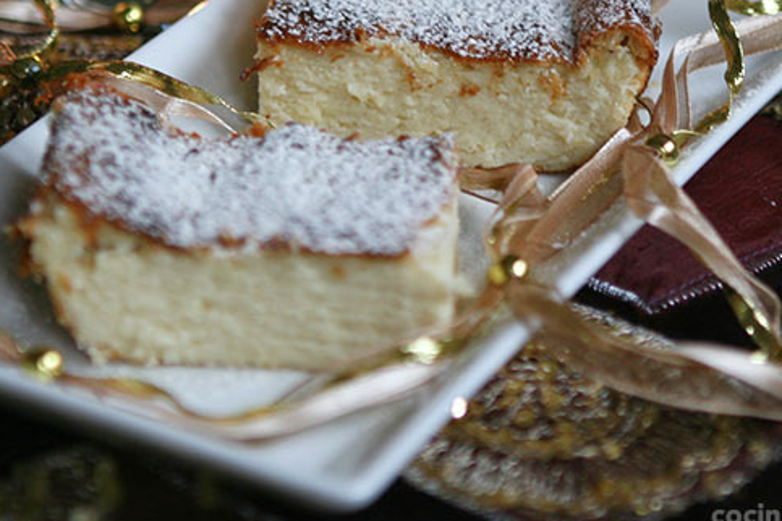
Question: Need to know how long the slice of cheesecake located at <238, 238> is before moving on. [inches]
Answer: I'd say 3.5in.

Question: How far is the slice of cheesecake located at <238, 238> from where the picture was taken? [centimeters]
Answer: It's 42.2cm away.

